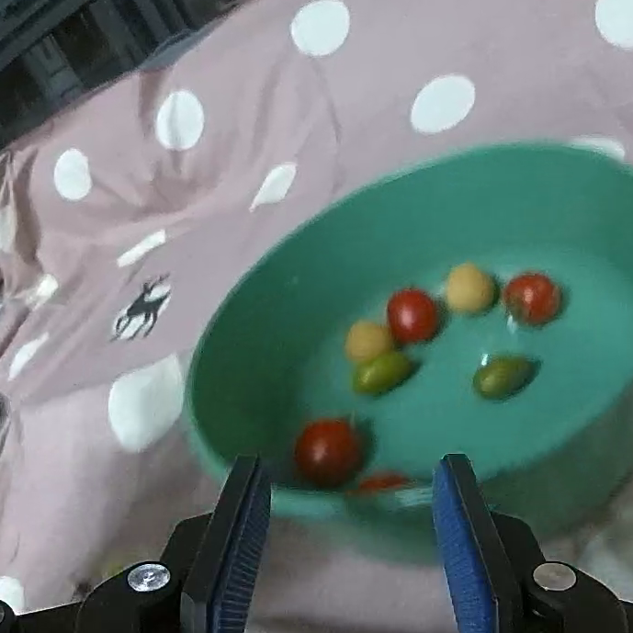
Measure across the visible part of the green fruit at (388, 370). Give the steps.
Physical size ≈ 3.2 cm
Endpoints: (353, 388), (410, 360)
Size in pixels = √((410 − 353)² + (388 − 360)²) = 64 px
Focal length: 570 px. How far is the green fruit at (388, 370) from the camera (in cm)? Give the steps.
Distance = focal length × physical size ÷ size in pixels = 570 × 3.2 ÷ 64 = 28.5 cm
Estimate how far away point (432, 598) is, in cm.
19.0
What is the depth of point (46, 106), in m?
1.271
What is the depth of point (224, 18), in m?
0.607
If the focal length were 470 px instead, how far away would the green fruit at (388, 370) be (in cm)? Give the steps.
Distance = focal length × physical size ÷ size in pixels = 470 × 3.2 ÷ 64 = 23.5 cm
